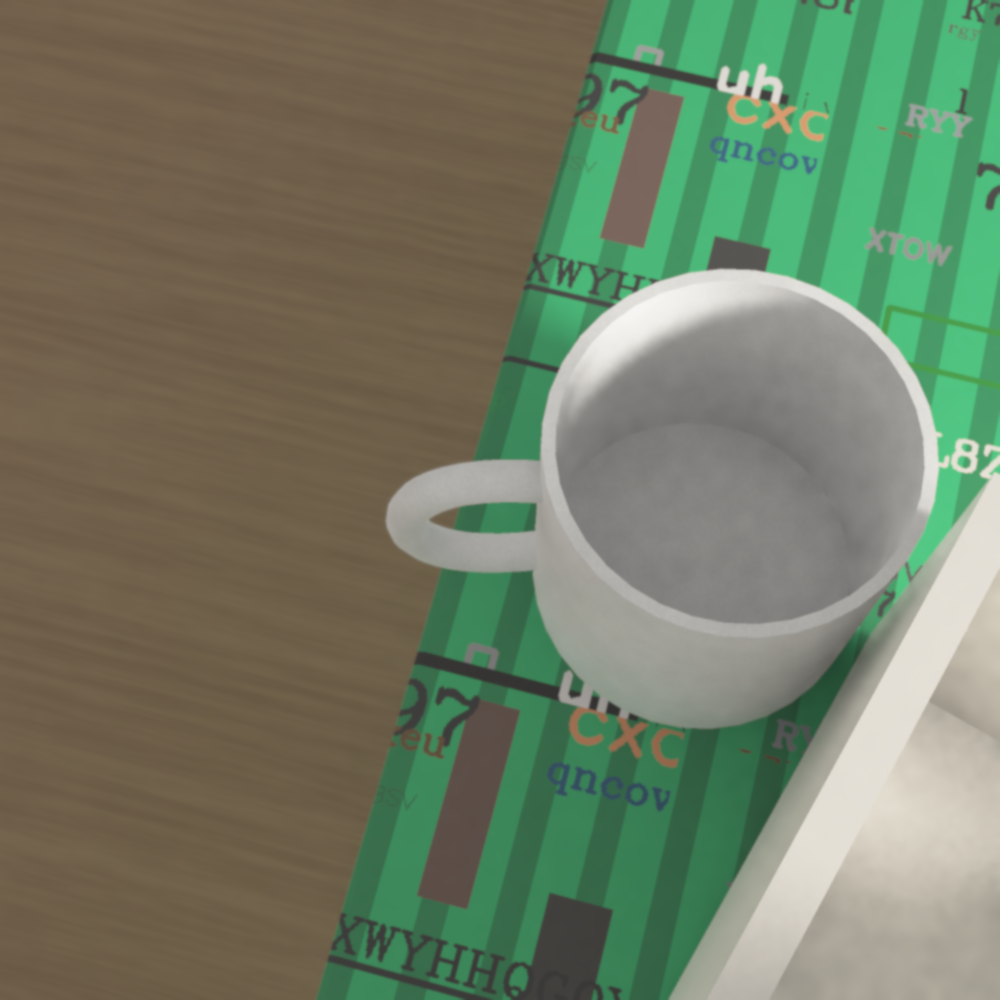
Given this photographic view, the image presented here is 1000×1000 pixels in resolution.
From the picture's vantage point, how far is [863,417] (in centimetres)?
41.7

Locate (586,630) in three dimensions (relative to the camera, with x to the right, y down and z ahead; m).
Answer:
(0.021, 0.031, 0.411)

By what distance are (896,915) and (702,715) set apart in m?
0.069

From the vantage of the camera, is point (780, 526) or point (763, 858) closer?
point (763, 858)

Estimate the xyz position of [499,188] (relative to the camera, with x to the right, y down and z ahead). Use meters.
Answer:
(0.000, -0.229, 1.261)

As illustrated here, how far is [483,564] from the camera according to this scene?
438 mm

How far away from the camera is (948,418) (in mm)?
479

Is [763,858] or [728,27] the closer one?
[763,858]

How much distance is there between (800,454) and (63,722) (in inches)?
30.36

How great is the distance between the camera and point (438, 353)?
47.86 inches

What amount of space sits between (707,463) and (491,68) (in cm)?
88.8

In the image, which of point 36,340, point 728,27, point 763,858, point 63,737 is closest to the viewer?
point 763,858

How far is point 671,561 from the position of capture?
1.510 feet

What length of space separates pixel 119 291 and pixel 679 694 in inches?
35.25

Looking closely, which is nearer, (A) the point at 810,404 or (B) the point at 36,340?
(A) the point at 810,404

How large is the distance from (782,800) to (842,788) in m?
0.105

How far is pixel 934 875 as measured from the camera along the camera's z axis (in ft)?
1.416

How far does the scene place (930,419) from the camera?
38.2 centimetres

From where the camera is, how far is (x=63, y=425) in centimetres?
119.6

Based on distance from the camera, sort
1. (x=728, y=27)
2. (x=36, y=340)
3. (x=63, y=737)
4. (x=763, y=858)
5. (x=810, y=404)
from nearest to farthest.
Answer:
(x=763, y=858)
(x=810, y=404)
(x=728, y=27)
(x=63, y=737)
(x=36, y=340)

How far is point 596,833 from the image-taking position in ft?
1.441

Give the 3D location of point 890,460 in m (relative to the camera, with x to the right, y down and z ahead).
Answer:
(0.093, -0.009, 0.409)

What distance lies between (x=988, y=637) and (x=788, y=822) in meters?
0.070
